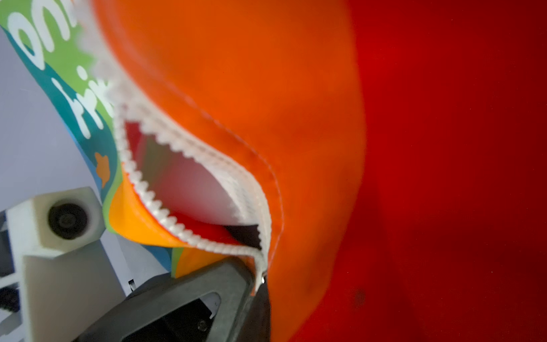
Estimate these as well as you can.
* **depth reading for pixel (23, 102):** 451 millimetres
* **pixel (33, 103) distance from lens:** 459 millimetres
* **pixel (45, 200) z-depth:** 122 millimetres
* **depth at pixel (67, 44):** 123 millimetres
* **camera depth of pixel (93, 303):** 132 millimetres
* **pixel (23, 47) distance from viewpoint:** 134 millimetres
* **pixel (89, 256) camera depth:** 138 millimetres
